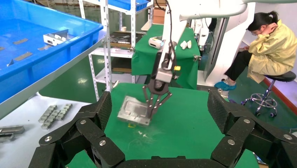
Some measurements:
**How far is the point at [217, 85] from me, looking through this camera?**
Depth: 196.4 centimeters.

